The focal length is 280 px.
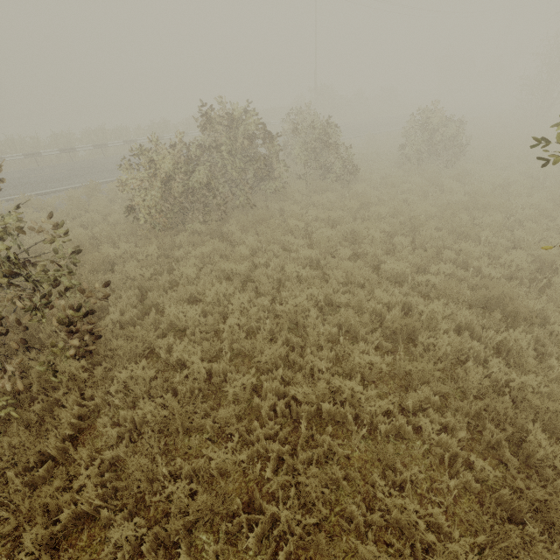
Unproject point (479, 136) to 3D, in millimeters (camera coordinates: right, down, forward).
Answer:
(14708, -10635, 20688)

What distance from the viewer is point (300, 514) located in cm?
322

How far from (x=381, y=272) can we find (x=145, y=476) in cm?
608

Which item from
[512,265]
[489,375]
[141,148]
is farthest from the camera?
[141,148]

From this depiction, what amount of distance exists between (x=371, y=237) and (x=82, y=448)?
7.62 metres

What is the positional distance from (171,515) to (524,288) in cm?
793

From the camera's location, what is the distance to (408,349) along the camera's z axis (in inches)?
206

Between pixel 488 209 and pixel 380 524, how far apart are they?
9.86 metres

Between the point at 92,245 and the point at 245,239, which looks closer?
the point at 245,239

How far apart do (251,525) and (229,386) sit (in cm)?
182

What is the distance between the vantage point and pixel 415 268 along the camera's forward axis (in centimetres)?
686

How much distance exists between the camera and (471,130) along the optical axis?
67.9 feet

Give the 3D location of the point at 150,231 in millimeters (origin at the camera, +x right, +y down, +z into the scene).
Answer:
(-4546, -1699, 9797)

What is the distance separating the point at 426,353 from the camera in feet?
16.4

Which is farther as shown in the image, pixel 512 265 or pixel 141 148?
pixel 141 148

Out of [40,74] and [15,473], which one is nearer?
[15,473]

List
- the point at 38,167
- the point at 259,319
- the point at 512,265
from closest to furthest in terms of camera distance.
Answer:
1. the point at 259,319
2. the point at 512,265
3. the point at 38,167

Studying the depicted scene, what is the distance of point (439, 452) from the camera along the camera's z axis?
365 cm

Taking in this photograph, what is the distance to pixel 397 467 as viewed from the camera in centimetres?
349

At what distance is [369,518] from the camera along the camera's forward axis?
3.04 meters
